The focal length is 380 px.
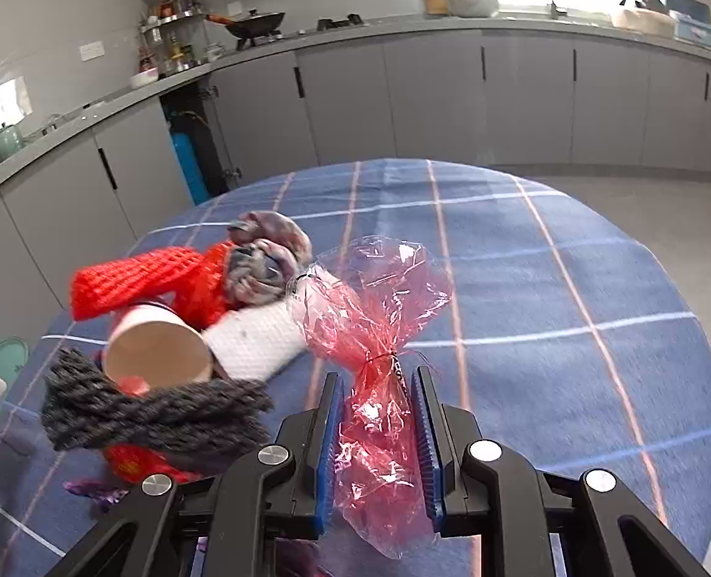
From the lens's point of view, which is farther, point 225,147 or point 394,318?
point 225,147

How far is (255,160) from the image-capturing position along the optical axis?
1816 mm

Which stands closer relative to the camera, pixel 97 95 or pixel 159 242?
pixel 159 242

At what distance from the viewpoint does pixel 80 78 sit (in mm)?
1290

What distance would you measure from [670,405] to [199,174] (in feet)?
6.249

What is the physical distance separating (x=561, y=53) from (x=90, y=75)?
221.6cm

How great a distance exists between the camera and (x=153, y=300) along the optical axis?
0.242 meters

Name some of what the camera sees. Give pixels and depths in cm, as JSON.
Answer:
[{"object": "red cellophane wrapper", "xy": [378, 313], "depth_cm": 14.3}, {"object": "blue checked tablecloth", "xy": [534, 263], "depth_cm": 27.8}]

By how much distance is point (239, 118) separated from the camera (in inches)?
66.00

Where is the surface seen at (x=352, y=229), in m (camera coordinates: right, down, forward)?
(-0.003, -0.057, 0.368)

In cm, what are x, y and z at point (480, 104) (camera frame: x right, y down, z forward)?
(54.7, -81.4, 150.4)

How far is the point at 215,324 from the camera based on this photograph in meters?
0.246

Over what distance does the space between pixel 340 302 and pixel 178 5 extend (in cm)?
243.2

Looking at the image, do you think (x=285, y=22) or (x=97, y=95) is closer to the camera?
(x=97, y=95)

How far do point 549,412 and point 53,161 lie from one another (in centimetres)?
118.9

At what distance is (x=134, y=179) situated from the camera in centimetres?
113.7

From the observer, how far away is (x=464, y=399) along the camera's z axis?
0.202m

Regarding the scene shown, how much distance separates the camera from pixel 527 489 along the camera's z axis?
6.0 centimetres
